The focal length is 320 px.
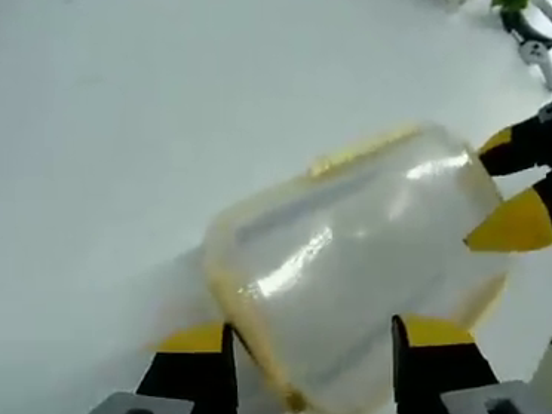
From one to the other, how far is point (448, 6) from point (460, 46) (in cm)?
13.7

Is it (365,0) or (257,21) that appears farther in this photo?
(365,0)

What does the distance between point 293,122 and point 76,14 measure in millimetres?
249

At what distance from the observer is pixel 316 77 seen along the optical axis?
0.265 meters

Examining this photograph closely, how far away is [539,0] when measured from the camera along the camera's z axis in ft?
7.145

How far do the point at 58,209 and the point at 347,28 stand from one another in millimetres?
331

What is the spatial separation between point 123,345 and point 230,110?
0.585 feet

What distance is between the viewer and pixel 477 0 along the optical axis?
0.527 metres

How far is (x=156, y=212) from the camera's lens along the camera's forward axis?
0.190 meters

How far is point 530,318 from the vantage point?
0.235 m

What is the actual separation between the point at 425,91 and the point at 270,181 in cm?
21.8

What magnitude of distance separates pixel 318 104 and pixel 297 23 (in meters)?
0.111

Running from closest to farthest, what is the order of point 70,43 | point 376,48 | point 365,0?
point 70,43
point 376,48
point 365,0

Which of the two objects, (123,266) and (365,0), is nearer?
(123,266)

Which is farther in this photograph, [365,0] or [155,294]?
[365,0]

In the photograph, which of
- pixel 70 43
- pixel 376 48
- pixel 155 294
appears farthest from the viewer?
pixel 376 48

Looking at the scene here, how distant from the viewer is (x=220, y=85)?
23.5cm

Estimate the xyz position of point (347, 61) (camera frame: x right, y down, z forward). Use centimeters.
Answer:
(7.0, -14.5, 28.5)

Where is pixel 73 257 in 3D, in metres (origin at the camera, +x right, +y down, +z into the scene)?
(-0.126, 0.034, 0.165)

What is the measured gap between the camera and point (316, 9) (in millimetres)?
307

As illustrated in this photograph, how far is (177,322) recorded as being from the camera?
0.170m

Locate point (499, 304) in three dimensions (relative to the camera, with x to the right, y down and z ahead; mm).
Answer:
(203, 99, 231)

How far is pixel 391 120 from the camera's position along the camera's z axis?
270mm
